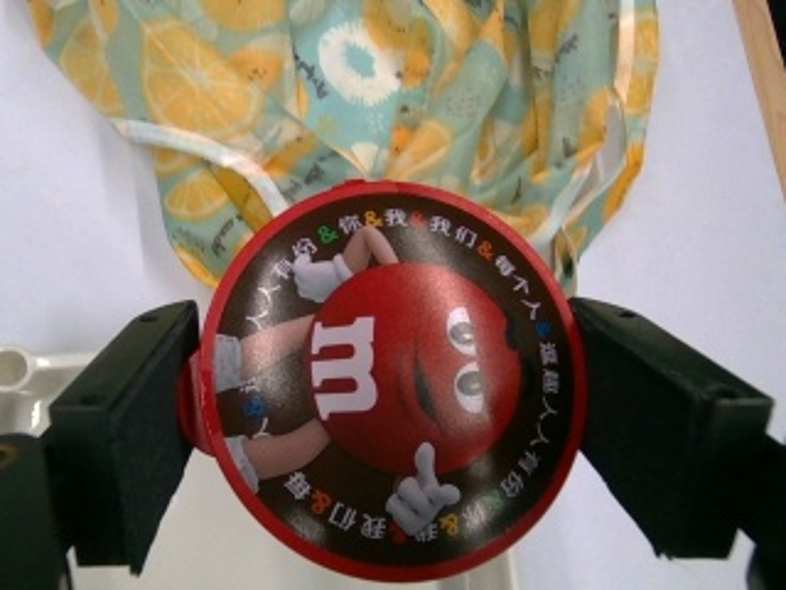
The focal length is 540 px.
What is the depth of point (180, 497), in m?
0.224
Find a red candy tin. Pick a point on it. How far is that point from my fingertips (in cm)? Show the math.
Where the fingertips would meet: pixel (377, 325), depth ≈ 11.2 cm
Red candy tin: pixel (394, 392), depth ≈ 8.3 cm
Forward = object depth − fingertip depth = 8.3 − 11.2 = -2.9 cm
Right of the fingertips ≈ 0.0 cm
Down from the fingertips ≈ 0.9 cm
Distance = √(forward² + right² + down²) = √((-2.9)² + 0.0² + 0.9²) = 3.0 cm
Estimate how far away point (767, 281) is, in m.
0.326
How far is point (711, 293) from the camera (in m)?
0.313
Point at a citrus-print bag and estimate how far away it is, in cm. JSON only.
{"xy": [369, 84], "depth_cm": 27.3}
